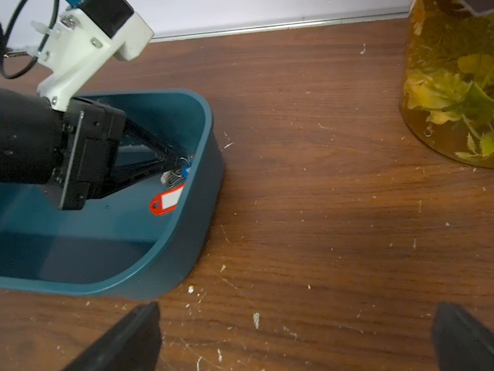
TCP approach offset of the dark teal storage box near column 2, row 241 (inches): 6.2
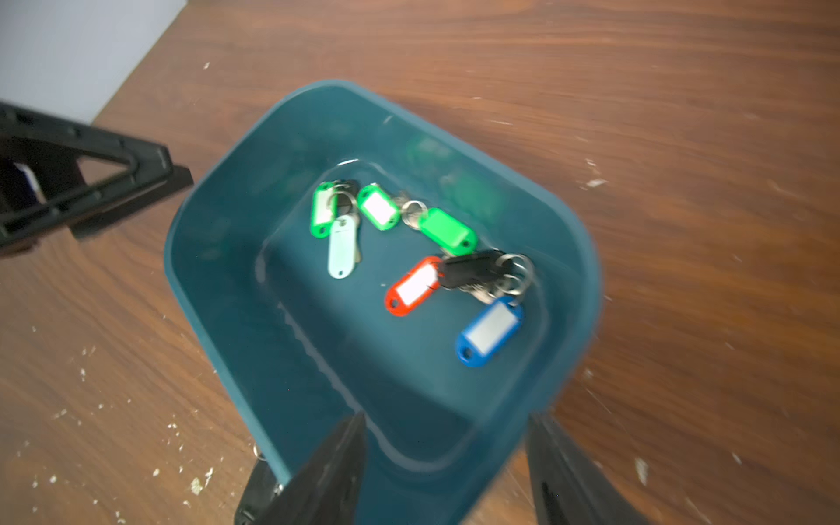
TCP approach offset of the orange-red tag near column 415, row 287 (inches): 4.5
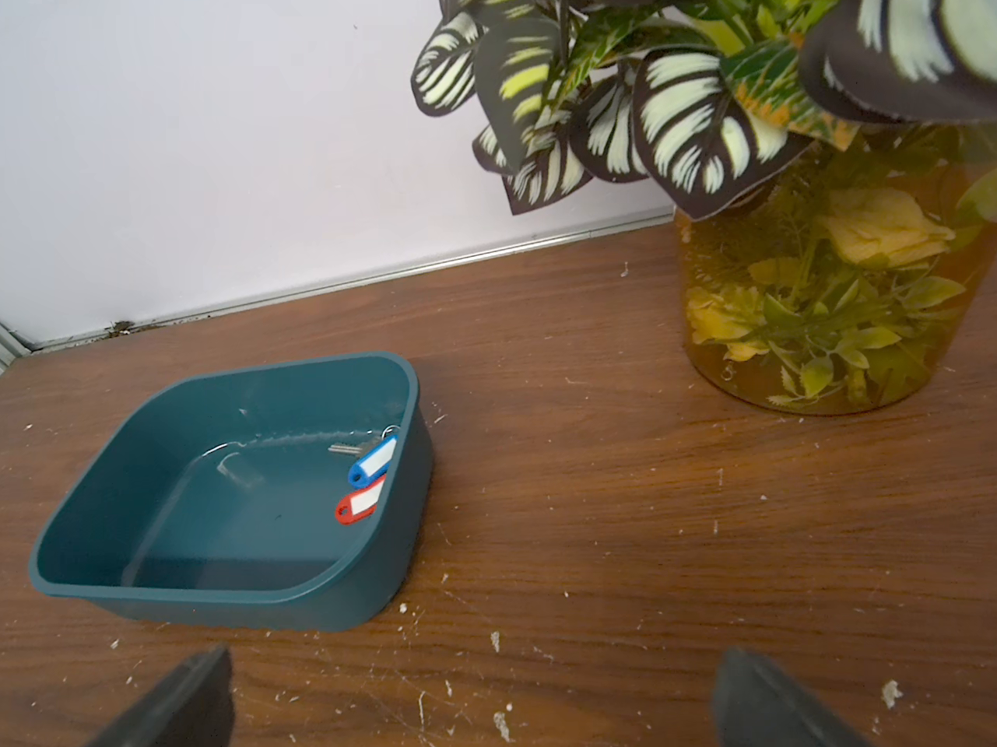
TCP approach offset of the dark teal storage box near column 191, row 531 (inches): 9.7
